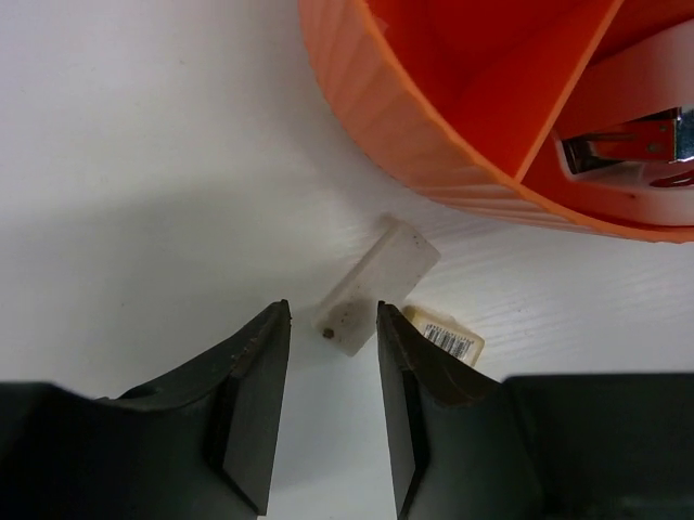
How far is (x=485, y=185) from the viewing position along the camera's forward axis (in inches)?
3.22

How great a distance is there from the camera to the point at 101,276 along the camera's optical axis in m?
0.155

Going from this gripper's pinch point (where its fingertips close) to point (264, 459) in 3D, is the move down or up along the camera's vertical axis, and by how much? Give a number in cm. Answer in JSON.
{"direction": "down", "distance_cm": 3.2}

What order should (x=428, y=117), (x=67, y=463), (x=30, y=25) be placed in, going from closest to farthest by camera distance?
(x=67, y=463)
(x=428, y=117)
(x=30, y=25)

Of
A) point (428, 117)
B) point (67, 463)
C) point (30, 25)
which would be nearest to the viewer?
point (67, 463)

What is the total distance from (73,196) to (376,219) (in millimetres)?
111

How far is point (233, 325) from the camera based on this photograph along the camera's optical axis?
16.5cm

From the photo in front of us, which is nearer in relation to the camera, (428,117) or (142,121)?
(428,117)

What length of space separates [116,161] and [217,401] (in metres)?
0.116

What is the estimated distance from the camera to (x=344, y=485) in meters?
0.180

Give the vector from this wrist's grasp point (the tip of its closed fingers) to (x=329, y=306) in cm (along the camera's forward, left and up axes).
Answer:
(1.5, 0.2, 0.1)

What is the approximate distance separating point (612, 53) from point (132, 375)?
18.2cm

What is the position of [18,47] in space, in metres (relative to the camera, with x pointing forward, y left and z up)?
(0.142, 0.112, 0.072)

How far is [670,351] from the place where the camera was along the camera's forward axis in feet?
0.642

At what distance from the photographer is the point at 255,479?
0.320ft

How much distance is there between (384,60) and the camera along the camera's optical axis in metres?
0.072

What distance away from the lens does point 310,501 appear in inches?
7.05

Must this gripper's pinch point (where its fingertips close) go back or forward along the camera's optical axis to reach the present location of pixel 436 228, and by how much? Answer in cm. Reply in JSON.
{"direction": "forward", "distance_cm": 2.2}

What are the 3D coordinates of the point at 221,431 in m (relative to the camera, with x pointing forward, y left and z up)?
(0.074, 0.023, -0.030)

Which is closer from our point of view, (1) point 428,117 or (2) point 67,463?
(2) point 67,463

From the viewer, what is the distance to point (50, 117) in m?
0.146

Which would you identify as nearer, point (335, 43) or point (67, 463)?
point (67, 463)

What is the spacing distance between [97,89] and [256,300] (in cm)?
9.3

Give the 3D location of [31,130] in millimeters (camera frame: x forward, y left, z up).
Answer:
(146, 110, 45)

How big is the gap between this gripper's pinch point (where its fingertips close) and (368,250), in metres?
0.032

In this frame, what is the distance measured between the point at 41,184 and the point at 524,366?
0.664 ft

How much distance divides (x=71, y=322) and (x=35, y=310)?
1.3 cm
